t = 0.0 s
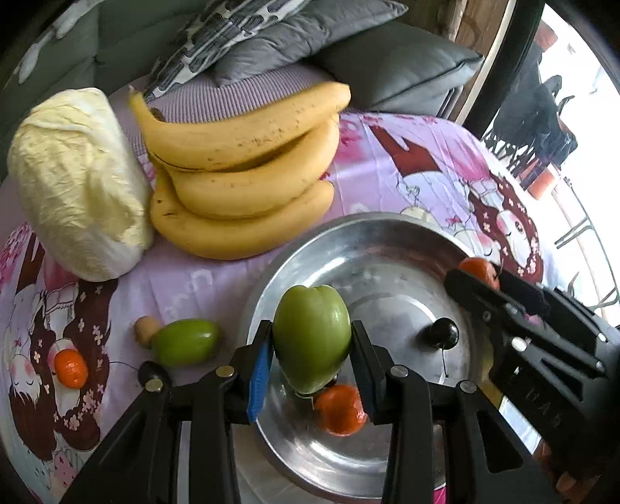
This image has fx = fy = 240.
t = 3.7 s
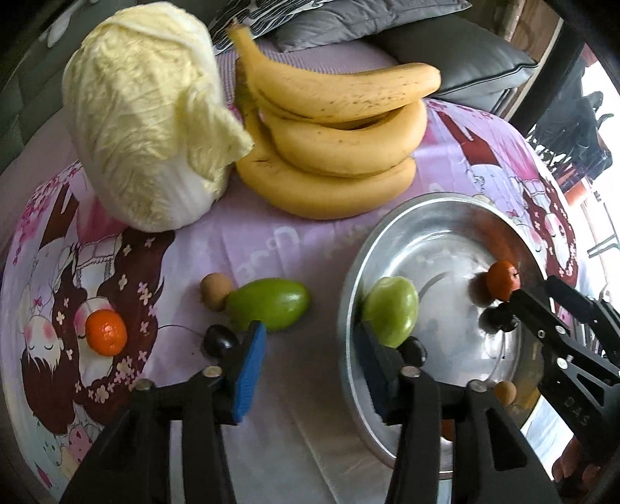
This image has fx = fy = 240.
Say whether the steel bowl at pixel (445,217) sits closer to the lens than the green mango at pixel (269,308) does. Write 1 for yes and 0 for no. 0
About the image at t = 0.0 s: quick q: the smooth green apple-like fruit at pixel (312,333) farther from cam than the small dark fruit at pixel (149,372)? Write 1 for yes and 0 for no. 0
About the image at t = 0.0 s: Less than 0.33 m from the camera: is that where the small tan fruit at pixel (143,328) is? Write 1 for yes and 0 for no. 1
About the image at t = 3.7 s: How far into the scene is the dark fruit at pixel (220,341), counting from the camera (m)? about 0.144 m
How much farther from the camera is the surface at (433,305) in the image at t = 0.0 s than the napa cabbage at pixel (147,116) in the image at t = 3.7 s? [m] 0.122 m
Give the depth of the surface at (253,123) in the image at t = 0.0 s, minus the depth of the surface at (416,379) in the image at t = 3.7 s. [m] 0.072 m
